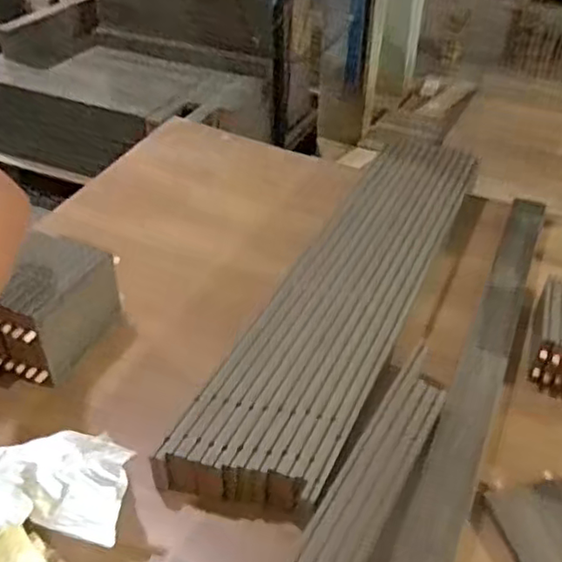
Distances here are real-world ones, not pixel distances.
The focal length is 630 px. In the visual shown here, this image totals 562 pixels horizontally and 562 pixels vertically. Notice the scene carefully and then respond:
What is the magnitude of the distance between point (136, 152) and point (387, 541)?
91.6 centimetres

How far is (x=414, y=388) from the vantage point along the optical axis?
2.411 ft

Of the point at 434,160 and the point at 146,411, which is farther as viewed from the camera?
the point at 434,160

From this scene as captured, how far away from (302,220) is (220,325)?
33.1 centimetres

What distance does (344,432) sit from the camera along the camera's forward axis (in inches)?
26.79

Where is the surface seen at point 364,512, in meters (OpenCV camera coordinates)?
(0.083, 0.231, 0.592)

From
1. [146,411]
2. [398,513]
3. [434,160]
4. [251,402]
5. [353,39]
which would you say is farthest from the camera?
[353,39]

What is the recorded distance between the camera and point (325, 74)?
2.638 m

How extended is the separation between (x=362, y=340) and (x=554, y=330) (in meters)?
0.259

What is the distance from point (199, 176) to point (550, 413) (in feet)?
2.522

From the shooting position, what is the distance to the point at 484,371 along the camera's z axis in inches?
30.65

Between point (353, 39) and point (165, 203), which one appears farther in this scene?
point (353, 39)

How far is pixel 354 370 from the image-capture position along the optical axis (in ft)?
2.511

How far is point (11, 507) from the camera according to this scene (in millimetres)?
553

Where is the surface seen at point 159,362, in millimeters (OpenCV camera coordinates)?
(-165, 114, 869)

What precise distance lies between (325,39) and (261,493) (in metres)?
2.222

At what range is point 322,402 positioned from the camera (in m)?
0.717

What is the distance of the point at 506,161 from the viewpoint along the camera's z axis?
8.497ft

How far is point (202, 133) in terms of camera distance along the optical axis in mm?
1373

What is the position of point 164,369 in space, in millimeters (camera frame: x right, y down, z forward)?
(-157, 123, 858)

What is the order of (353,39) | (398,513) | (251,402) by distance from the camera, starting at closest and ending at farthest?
(398,513) → (251,402) → (353,39)

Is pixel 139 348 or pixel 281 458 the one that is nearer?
pixel 281 458

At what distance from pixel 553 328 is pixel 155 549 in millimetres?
575
